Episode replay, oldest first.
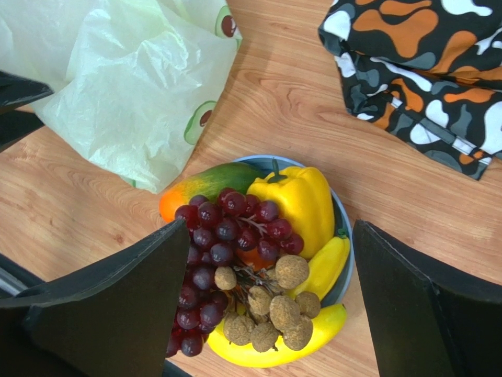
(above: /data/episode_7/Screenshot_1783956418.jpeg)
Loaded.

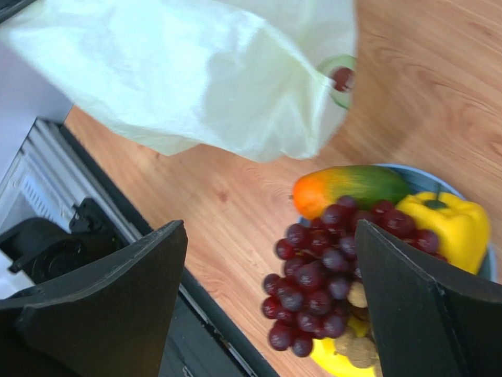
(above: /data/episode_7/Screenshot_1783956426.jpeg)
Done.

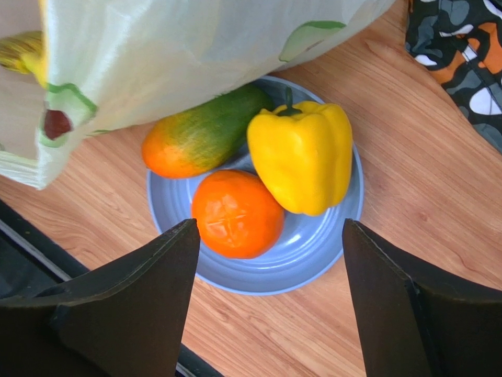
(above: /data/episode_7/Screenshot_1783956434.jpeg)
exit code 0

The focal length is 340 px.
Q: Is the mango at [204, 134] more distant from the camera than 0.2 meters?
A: Yes.
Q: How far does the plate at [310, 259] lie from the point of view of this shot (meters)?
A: It's roughly 0.318 meters from the lens.
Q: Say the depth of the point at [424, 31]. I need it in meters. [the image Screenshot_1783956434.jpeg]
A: 0.263 meters, roughly.
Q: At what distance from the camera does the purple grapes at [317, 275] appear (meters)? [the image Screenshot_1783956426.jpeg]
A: Approximately 0.263 meters.
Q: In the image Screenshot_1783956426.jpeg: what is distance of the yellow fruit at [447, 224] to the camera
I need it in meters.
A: I'd say 0.264 meters.
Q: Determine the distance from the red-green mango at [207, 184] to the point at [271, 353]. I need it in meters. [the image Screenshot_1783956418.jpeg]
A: Just about 0.173 meters.
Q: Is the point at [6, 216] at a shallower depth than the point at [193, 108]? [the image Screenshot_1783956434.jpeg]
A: No.
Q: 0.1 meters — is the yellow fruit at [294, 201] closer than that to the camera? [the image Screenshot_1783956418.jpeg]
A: No.
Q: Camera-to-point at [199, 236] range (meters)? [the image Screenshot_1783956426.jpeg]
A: Depth: 0.479 meters.
